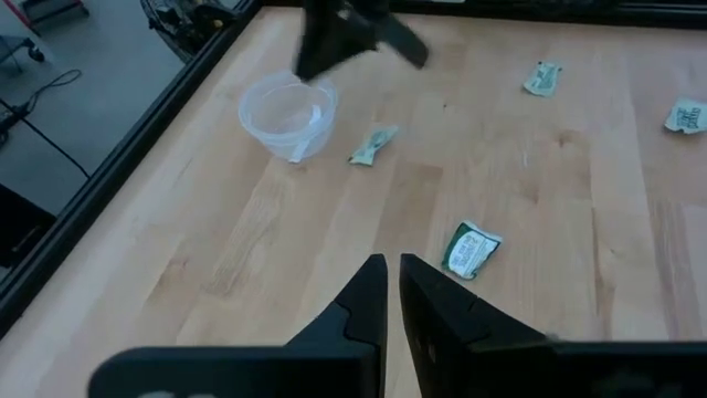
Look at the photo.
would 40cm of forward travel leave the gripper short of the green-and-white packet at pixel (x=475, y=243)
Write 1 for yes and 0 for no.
0
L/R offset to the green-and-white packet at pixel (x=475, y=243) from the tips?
right: 9.5cm
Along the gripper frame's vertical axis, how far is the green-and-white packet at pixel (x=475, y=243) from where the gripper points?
down: 8.7cm
